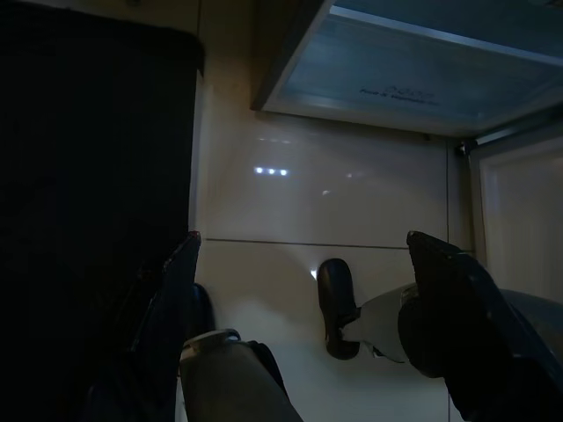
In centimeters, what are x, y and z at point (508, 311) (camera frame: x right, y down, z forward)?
(4.5, 2.0, 6.9)

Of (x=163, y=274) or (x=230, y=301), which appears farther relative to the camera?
(x=230, y=301)

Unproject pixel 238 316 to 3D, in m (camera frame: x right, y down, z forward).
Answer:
(-0.073, 0.185, 0.613)

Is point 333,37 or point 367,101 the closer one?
point 333,37

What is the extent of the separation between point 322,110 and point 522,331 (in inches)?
23.88

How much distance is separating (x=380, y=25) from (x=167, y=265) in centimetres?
42.4

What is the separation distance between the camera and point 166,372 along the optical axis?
0.078 m

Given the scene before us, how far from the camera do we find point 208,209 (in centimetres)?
61.9

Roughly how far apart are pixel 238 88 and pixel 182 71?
103 mm

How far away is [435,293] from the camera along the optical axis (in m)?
0.089

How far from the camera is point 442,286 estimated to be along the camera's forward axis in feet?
0.281

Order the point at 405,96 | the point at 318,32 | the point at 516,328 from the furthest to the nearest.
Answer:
the point at 405,96
the point at 318,32
the point at 516,328

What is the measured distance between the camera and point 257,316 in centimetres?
62.1

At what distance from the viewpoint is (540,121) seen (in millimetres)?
588

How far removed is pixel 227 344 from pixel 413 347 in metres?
0.175

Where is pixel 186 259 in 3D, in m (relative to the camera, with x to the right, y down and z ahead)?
(-0.026, 0.013, 0.097)

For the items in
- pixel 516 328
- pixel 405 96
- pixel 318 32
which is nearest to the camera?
pixel 516 328

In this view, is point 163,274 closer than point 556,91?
Yes

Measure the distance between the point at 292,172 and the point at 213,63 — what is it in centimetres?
24.6

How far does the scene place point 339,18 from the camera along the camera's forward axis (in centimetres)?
39.6

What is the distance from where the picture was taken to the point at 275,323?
628mm

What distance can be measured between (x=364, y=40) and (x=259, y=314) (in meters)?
0.460

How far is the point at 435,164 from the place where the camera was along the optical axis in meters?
0.760
